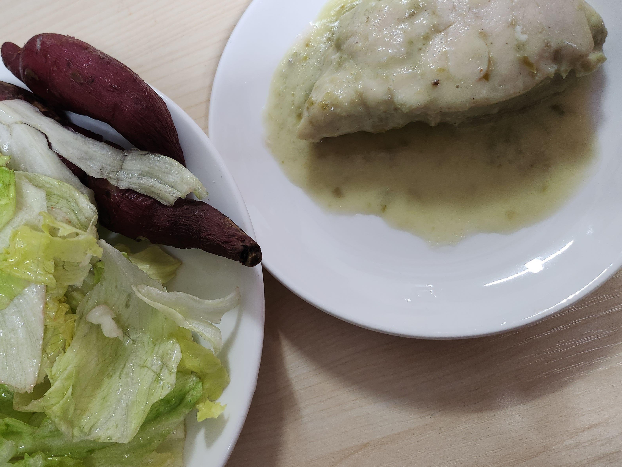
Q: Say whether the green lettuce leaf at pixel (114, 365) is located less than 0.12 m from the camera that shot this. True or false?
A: False
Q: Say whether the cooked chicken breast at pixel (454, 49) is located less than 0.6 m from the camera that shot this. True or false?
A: True
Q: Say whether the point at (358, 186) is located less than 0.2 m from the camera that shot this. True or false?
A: False
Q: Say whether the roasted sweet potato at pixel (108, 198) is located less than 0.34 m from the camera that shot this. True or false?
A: True
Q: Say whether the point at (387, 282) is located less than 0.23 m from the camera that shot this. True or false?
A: False
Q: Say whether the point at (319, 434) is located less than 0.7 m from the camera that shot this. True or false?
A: True
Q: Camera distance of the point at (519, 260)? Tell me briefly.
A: Somewhere near 0.291 m.
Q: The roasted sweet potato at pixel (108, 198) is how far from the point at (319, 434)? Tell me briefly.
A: Estimated: 0.161 m.
